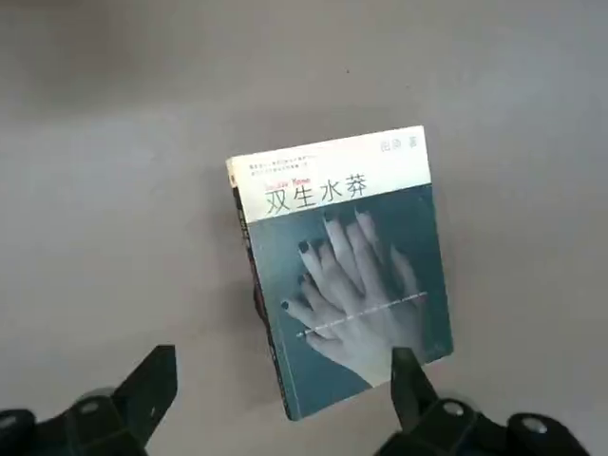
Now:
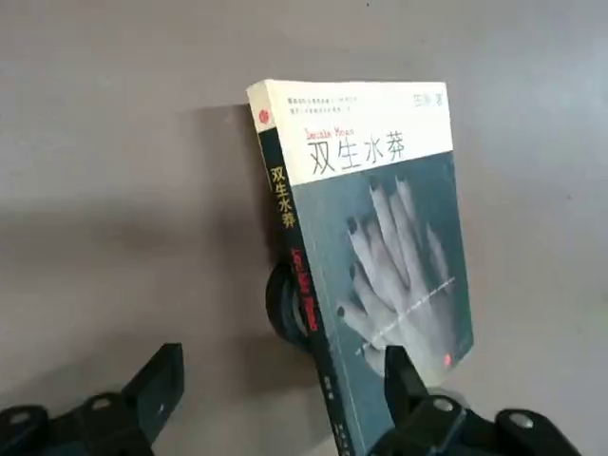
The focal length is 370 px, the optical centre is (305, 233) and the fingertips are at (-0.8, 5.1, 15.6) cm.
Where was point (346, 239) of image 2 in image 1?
[296, 257]
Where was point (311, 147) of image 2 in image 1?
[268, 195]
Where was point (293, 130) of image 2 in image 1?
[252, 186]
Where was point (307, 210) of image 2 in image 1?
[260, 237]
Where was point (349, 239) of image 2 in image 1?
[299, 257]
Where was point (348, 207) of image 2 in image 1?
[300, 234]
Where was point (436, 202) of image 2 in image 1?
[405, 228]
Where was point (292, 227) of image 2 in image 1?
[248, 248]
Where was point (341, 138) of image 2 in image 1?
[298, 186]
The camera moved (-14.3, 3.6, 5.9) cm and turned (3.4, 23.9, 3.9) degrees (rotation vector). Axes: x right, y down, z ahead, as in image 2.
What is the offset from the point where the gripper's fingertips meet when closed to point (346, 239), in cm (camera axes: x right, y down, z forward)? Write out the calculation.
In image 1: (296, 257)
Lens distortion: small
Without the rotation = (296, 257) rotated by (-3.4, -23.9, -3.9) degrees = (132, 290)
Parallax in x = 132 - 346 = -214 px
Pixels from centre = 132 - 305 = -173 px
Depth = (focal length * move right - pixels from centre * move ahead) / parallax = (370 * (-14.3) - (-173) * 5.9) / (-214) = (-5291 - (-1020.7)) / (-214) = -4270.3 / (-214) = 20.0 cm
Right of the camera = (x - centre x) * depth / focal length = (346 - 305) * 20.0 / 370 = 2.2 cm
Down from the camera = (y - centre y) * depth / focal length = (239 - 233) * 20.0 / 370 = 0.3 cm
Offset = (right, down, depth) - fingertips = (2.2, 0.3, 20.0) - (-0.8, 5.1, 15.6) = (3.0, -4.8, 4.4) cm
Between the fingers? no
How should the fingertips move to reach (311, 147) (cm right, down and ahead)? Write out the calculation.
In image 1: (268, 195)
Lens distortion: small
Without the rotation = (268, 195) rotated by (-3.4, -23.9, -3.9) degrees = (93, 222)
Parallax in x = 93 - 311 = -218 px
Pixels from centre = 93 - 305 = -212 px
Depth = (focal length * move right - pixels from centre * move ahead) / parallax = (370 * (-14.3) - (-212) * 5.9) / (-218) = (-5291 - (-1250.8)) / (-218) = -4040.2 / (-218) = 18.5 cm
Right of the camera = (x - centre x) * depth / focal length = (311 - 305) * 18.5 / 370 = 0.3 cm
Down from the camera = (y - centre y) * depth / focal length = (147 - 233) * 18.5 / 370 = -4.3 cm
Offset = (right, down, depth) - fingertips = (0.3, -4.3, 18.5) - (-0.8, 5.1, 15.6) = (1.1, -9.4, 2.9) cm
Between the fingers? no
